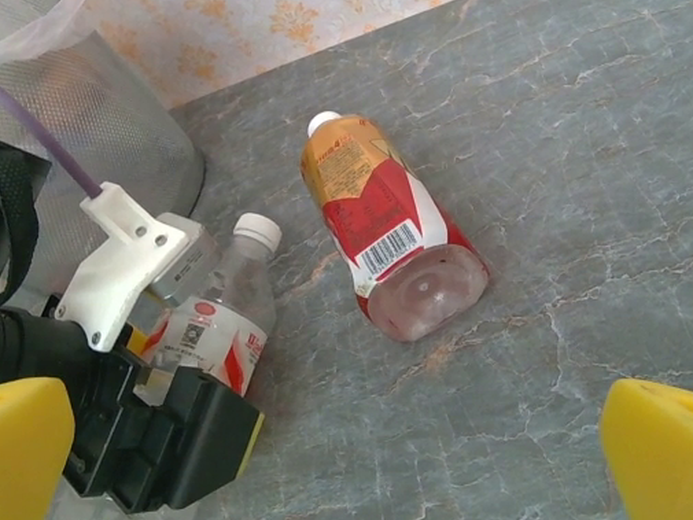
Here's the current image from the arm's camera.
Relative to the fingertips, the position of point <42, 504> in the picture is lower.
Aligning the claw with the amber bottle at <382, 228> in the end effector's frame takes 2.3 centimeters to the right and 5.8 centimeters down.
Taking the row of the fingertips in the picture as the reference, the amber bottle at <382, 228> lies above it.
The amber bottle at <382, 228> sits 18.0 centimeters from the gripper's fingertips.
